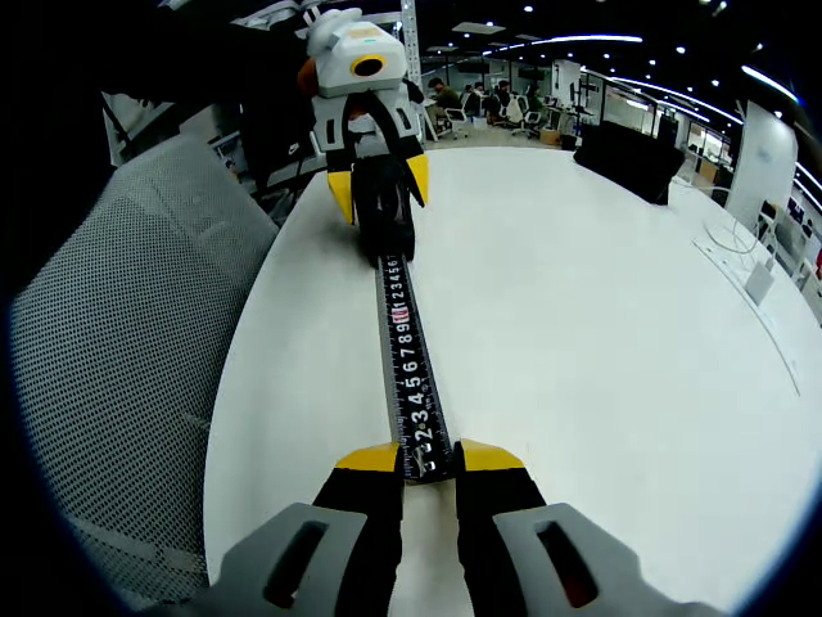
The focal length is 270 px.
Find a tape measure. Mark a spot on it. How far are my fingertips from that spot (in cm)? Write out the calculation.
Where the fingertips would meet: pixel (429, 441), depth ~ 12.5 cm
Tape measure: pixel (424, 440), depth ~ 12.2 cm
Forward = object depth - fingertip depth = 12.2 - 12.5 = -0.3 cm
Right of the fingertips ~ -0.2 cm
Down from the fingertips ~ -0.2 cm
Straight-line distance = sqrt(forward**2 + right**2 + down**2) = sqrt((-0.3)**2 + (-0.2)**2 + (-0.2)**2) = 0.4 cm
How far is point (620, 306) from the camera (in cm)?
17.6
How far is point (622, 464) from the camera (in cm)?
10.1
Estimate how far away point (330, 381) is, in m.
0.16
